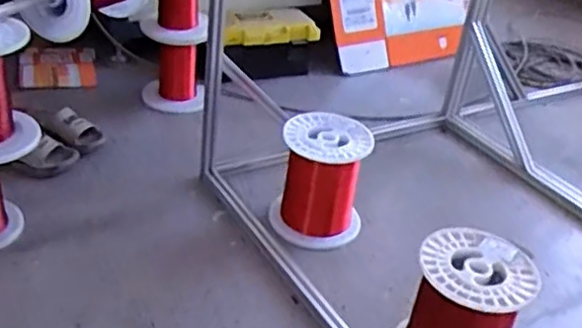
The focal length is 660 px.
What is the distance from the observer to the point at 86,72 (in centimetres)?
210.6

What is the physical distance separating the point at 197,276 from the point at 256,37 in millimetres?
909

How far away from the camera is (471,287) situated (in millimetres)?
1089

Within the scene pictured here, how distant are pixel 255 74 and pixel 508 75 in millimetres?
789

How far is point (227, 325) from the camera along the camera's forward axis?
1243 millimetres

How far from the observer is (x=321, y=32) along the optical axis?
83.82 inches

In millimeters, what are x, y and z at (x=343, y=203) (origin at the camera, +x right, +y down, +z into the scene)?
(113, 85, 1448)

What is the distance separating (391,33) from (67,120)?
1202mm

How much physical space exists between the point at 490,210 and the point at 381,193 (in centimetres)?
27.9

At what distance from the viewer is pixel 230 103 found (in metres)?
1.94

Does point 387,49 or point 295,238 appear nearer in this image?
point 295,238

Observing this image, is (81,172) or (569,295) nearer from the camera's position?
(569,295)

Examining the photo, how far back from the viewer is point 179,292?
51.87 inches

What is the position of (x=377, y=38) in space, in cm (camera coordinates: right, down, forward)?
(30.0, -43.7, 229.7)

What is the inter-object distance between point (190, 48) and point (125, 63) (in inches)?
12.68

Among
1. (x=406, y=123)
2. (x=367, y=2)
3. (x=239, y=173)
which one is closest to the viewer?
(x=239, y=173)

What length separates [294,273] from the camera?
1385 millimetres

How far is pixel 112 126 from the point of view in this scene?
1.89 m

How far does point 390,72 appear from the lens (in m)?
2.34

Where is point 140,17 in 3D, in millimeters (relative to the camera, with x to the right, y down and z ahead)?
(-430, -419, 1861)

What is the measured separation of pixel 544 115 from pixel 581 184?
1.138 ft

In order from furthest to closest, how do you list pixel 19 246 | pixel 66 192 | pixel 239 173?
pixel 239 173, pixel 66 192, pixel 19 246

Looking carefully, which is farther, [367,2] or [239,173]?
[367,2]
